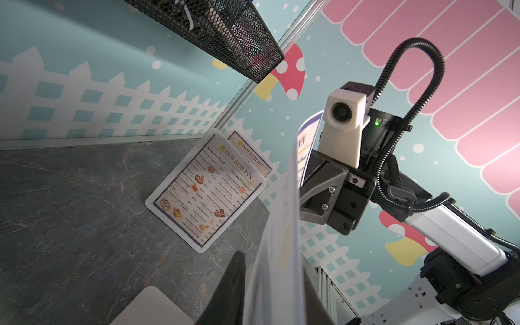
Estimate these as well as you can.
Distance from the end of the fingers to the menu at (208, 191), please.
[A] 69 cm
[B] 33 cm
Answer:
B
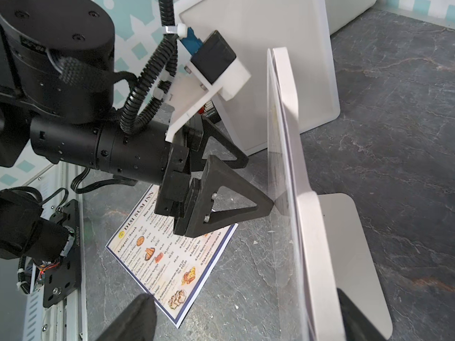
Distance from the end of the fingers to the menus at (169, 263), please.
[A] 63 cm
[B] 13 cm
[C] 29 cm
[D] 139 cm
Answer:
C
